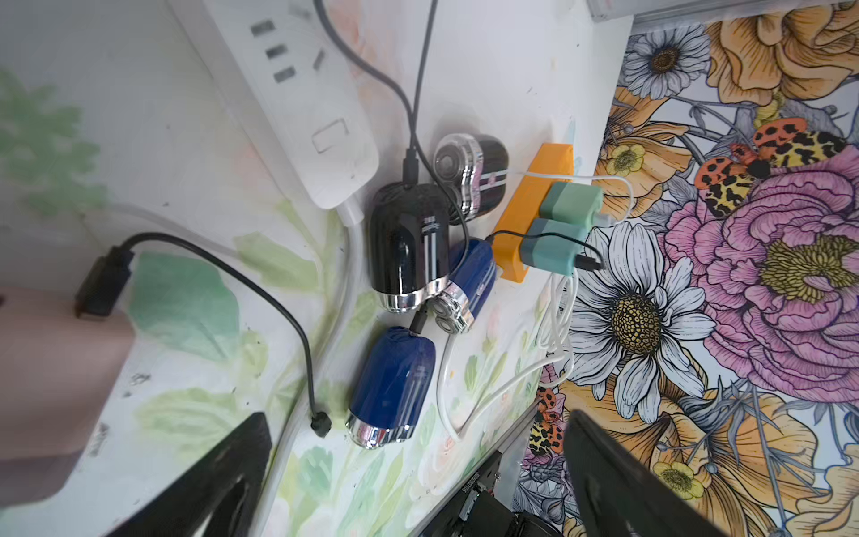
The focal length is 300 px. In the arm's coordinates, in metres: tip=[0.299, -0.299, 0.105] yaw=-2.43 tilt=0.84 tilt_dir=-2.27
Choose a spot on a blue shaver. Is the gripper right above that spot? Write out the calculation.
Blue shaver: at (395, 386)
Spot straight below the gripper: (288, 322)
Gap right in the image: about 0.049 m
Gap up in the image: about -0.055 m
Image right, in the arm's axes = (cos(yaw), sin(yaw)) = (cos(-2.43), sin(-2.43)) = (-0.757, -0.653)
Image up, in the arm's axes = (-sin(yaw), cos(yaw)) = (0.653, -0.757)
Move = gap right * image right + gap up * image up = 0.049 * (-0.757, -0.653) + (-0.055) * (0.653, -0.757) = (-0.073, 0.010) m
Target = tip + move = (0.299, -0.299) + (-0.073, 0.010) = (0.226, -0.289) m
Length of the move = sqrt((-0.073)^2 + 0.010^2) = 0.074 m
Lined up (within 0.02 m)? 0.074 >= 0.02, so no
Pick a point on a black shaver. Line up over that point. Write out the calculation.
Black shaver: at (408, 246)
Spot straight below the gripper: (288, 322)
Gap right in the image: about 0.061 m
Gap up in the image: about 0.028 m
Image right, in the arm's axes = (cos(yaw), sin(yaw)) = (cos(-2.43), sin(-2.43)) = (-0.757, -0.653)
Image up, in the arm's axes = (-sin(yaw), cos(yaw)) = (0.653, -0.757)
Move = gap right * image right + gap up * image up = 0.061 * (-0.757, -0.653) + 0.028 * (0.653, -0.757) = (-0.028, -0.061) m
Target = tip + move = (0.299, -0.299) + (-0.028, -0.061) = (0.271, -0.360) m
Length of the move = sqrt((-0.028)^2 + (-0.061)^2) = 0.067 m
Lined up before moving (within 0.02 m)? 0.067 >= 0.02, so no
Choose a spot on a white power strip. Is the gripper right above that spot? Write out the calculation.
White power strip: at (298, 93)
Spot straight below the gripper: (288, 322)
Gap right in the image: about 0.006 m
Gap up in the image: about 0.095 m
Image right, in the arm's axes = (cos(yaw), sin(yaw)) = (cos(-2.43), sin(-2.43)) = (-0.757, -0.653)
Image up, in the arm's axes = (-sin(yaw), cos(yaw)) = (0.653, -0.757)
Move = gap right * image right + gap up * image up = 0.006 * (-0.757, -0.653) + 0.095 * (0.653, -0.757) = (0.057, -0.076) m
Target = tip + move = (0.299, -0.299) + (0.057, -0.076) = (0.356, -0.375) m
Length of the move = sqrt(0.057^2 + (-0.076)^2) = 0.095 m
Lined up (within 0.02 m)? 0.095 >= 0.02, so no
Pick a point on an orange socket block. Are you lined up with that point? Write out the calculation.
Orange socket block: at (529, 205)
Spot straight below the gripper: (288, 322)
Gap right in the image: about 0.245 m
Gap up in the image: about 0.024 m
Image right, in the arm's axes = (cos(yaw), sin(yaw)) = (cos(-2.43), sin(-2.43)) = (-0.757, -0.653)
Image up, in the arm's axes = (-sin(yaw), cos(yaw)) = (0.653, -0.757)
Move = gap right * image right + gap up * image up = 0.245 * (-0.757, -0.653) + 0.024 * (0.653, -0.757) = (-0.170, -0.178) m
Target = tip + move = (0.299, -0.299) + (-0.170, -0.178) = (0.129, -0.477) m
Length of the move = sqrt((-0.170)^2 + (-0.178)^2) = 0.246 m
Lined up (within 0.02 m)? 0.246 >= 0.02, so no
